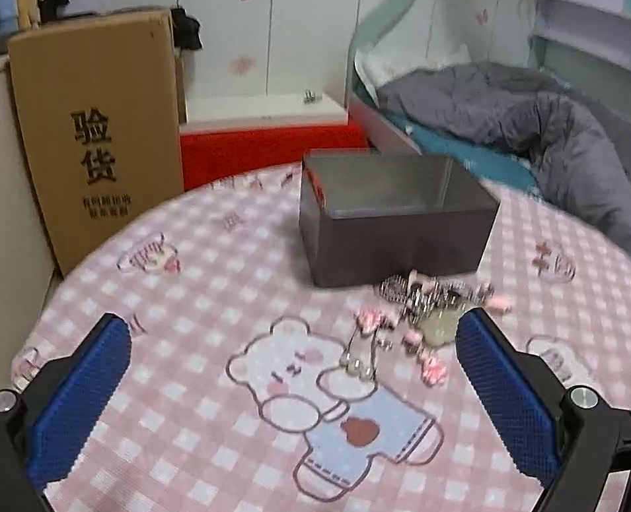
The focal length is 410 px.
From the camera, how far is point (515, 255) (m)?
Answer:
Point (515, 255) sits about 0.35 m away.
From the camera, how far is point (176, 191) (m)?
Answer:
Point (176, 191) sits about 1.13 m away.
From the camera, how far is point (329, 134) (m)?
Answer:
Point (329, 134) sits about 1.53 m away.
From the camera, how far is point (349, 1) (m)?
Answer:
Point (349, 1) sits about 1.53 m away.
